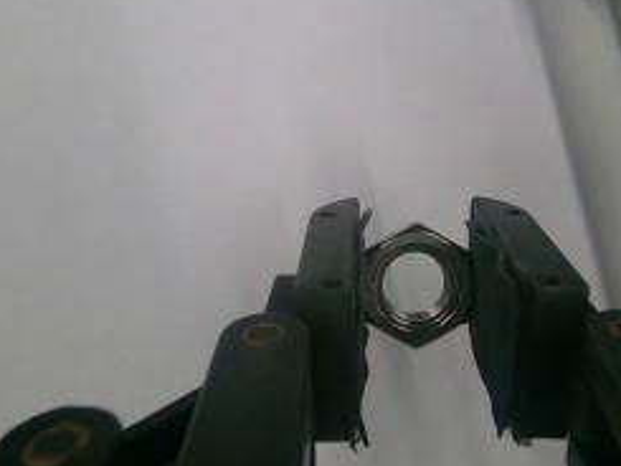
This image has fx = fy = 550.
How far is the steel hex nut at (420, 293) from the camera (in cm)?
8.9
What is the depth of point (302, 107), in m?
0.14
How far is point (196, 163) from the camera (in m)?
0.14
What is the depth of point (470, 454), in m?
0.14
